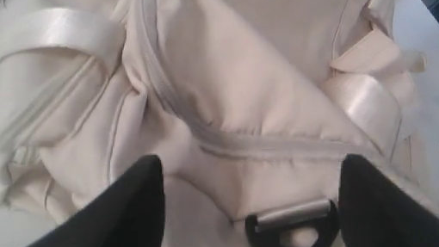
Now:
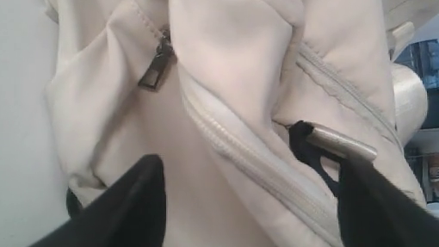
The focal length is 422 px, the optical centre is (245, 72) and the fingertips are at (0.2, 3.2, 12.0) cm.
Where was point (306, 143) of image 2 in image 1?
[258, 232]
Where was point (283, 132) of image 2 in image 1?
[242, 228]
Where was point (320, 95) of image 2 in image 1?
[269, 169]
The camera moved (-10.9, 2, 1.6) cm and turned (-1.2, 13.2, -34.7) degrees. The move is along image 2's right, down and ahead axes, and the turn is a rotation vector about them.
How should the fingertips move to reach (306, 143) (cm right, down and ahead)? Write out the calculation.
In image 1: (258, 232)
Lens distortion: small
With the camera's turn undone = (258, 232) rotated by (1.2, -13.2, 34.7) degrees = (70, 178)
Shift in x = 70 - 306 = -236 px
Pixels from centre = 70 - 245 = -175 px
Depth = (focal length * move right - pixels from centre * move ahead) / shift = (422 * (-10.9) - (-175) * 1.6) / (-236) = (-4599.8 - (-280)) / (-236) = -4319.8 / (-236) = 18.3 cm
Right of the camera = (x - centre x) * depth / focal length = (306 - 245) * 18.3 / 422 = 2.6 cm
Down from the camera = (y - centre y) * depth / focal length = (143 - 72) * 18.3 / 422 = 3.1 cm
Offset = (right, down, depth) - fingertips = (2.6, 3.1, 18.3) - (0.2, 3.2, 12.0) = (2.4, -0.1, 6.3) cm
If I closed now, would that point be between the fingertips? no
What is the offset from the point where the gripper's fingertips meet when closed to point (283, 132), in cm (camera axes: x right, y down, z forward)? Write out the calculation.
In image 1: (242, 228)
Lens distortion: small
With the camera's turn undone = (242, 228) rotated by (1.2, -13.2, 34.7) degrees = (58, 166)
Shift in x = 58 - 283 = -225 px
Pixels from centre = 58 - 245 = -187 px
Depth = (focal length * move right - pixels from centre * move ahead) / shift = (422 * (-10.9) - (-187) * 1.6) / (-225) = (-4599.8 - (-299.2)) / (-225) = -4300.6 / (-225) = 19.1 cm
Right of the camera = (x - centre x) * depth / focal length = (283 - 245) * 19.1 / 422 = 1.7 cm
Down from the camera = (y - centre y) * depth / focal length = (132 - 72) * 19.1 / 422 = 2.7 cm
Offset = (right, down, depth) - fingertips = (1.7, 2.7, 19.1) - (0.2, 3.2, 12.0) = (1.5, -0.5, 7.1) cm
If I closed now, would that point be between the fingertips? no
